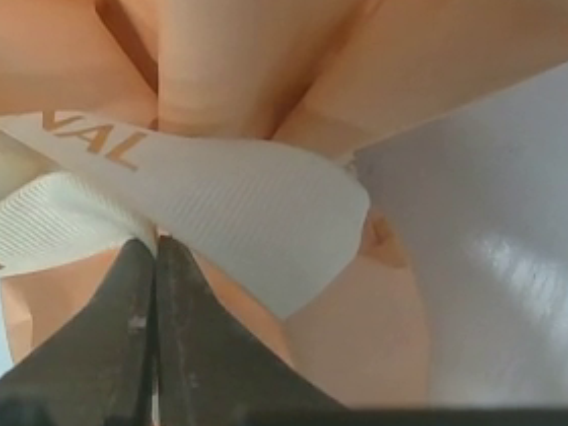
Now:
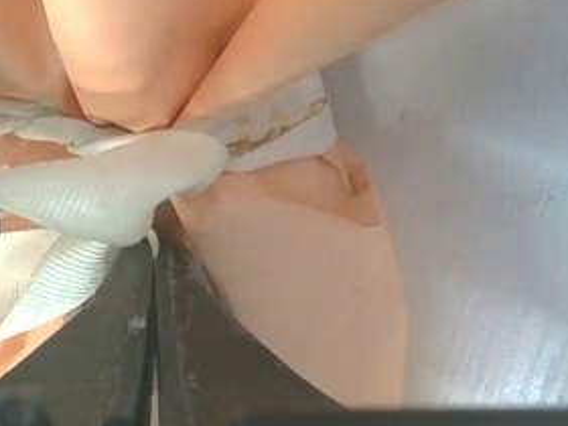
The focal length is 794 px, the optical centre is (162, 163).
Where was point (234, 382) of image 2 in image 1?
on the gripper
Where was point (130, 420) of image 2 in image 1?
on the gripper
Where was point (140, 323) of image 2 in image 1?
on the gripper
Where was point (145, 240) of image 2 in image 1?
moved
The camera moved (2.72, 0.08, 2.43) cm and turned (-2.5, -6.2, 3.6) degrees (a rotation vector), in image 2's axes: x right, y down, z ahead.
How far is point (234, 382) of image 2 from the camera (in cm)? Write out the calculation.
Same point in image 1: it moves with the camera, so can't triangulate
Depth: about 8.2 cm
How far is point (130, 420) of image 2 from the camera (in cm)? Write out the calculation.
Same point in image 1: it moves with the camera, so can't triangulate
Depth: about 6.9 cm
